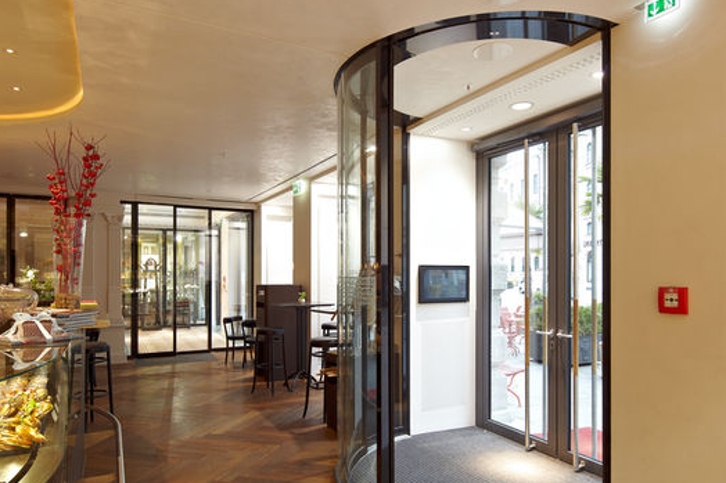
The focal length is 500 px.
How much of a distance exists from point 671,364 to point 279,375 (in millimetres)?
5918

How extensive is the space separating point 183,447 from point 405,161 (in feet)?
11.1

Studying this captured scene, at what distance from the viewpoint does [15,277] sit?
8926 mm

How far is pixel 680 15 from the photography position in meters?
2.53

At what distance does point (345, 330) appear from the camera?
3.70 m

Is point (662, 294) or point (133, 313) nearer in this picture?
point (662, 294)

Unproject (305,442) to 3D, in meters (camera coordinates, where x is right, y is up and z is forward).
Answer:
(-0.54, -1.90, 4.65)

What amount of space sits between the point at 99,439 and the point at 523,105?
4933 millimetres

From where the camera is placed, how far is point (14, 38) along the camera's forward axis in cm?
376

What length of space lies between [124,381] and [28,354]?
591 centimetres

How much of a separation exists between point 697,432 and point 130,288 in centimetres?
980

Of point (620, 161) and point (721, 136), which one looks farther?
point (620, 161)

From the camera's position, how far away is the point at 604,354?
282cm

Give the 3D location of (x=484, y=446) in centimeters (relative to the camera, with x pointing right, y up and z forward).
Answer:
(112, -189, 446)

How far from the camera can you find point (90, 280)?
9305 millimetres

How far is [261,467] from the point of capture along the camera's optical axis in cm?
402

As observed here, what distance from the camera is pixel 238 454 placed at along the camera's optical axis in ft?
14.2

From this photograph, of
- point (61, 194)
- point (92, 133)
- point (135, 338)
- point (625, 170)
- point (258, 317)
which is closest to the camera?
point (625, 170)

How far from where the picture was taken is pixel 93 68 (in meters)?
3.81

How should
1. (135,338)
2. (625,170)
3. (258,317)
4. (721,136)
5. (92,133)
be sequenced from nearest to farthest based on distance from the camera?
(721,136)
(625,170)
(92,133)
(258,317)
(135,338)

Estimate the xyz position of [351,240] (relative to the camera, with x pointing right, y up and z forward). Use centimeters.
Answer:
(-8, 0, 359)

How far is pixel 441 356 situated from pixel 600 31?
3.13m

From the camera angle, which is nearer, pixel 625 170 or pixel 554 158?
pixel 625 170
